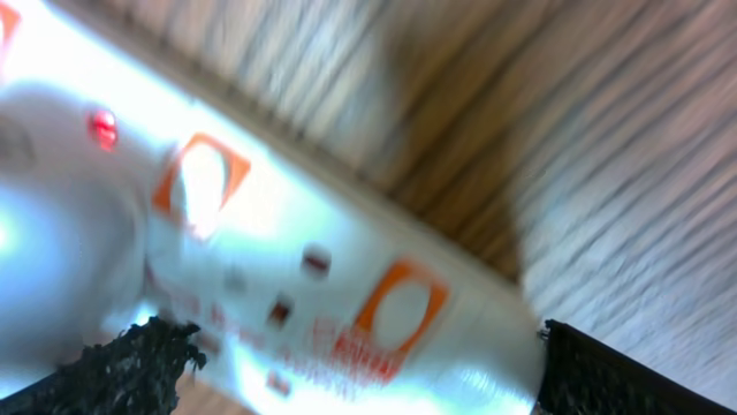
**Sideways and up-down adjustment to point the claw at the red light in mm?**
56 millimetres to the left, then 54 millimetres up.

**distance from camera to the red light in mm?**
Approx. 79 millimetres.

